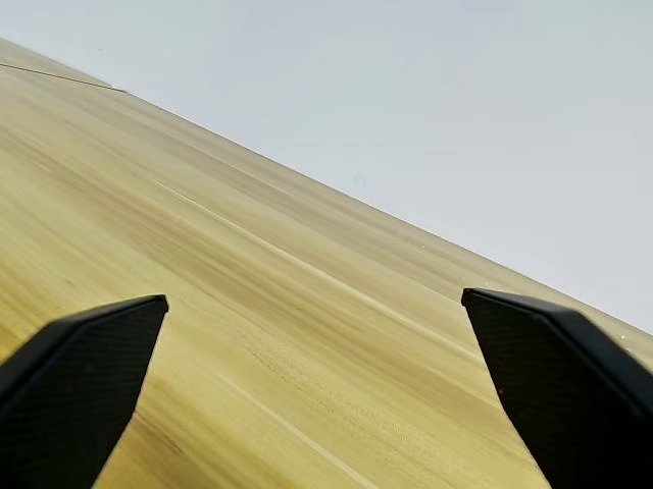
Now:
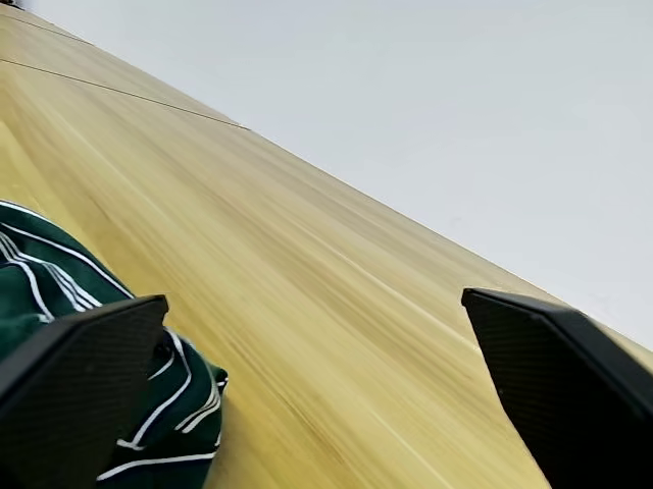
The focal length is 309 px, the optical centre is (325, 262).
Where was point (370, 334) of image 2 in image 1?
[246, 303]
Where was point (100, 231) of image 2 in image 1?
out of view
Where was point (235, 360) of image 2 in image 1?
hidden
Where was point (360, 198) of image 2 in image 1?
[259, 163]
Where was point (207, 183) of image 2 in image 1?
[46, 151]
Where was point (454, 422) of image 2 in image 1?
[329, 378]
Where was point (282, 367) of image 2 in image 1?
hidden
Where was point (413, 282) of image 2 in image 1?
[307, 244]
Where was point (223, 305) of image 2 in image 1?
[38, 293]
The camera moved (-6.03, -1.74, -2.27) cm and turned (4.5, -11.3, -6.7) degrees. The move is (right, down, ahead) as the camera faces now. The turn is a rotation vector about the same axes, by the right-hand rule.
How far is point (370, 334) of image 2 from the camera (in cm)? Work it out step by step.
Match in image 1: (246, 303)
Lens distortion: small
Without the rotation = (246, 303) rotated by (-4.5, 11.3, 6.7) degrees = (302, 320)
Disparity in x = 302 - 370 = -68 px
Pixels from centre = 302 - 325 = -23 px
Depth = (focal length · move right - pixels from centre · move ahead) / disparity = (309 · (-6.03) - (-23) · (-2.27)) / (-68) = (-1863.27 - 52.21) / (-68) = -1915.48 / (-68) = 28.2 cm
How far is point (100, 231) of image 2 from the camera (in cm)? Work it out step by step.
Match in image 1: out of view, so can't triangulate
Estimated depth ≈ 26.8 cm
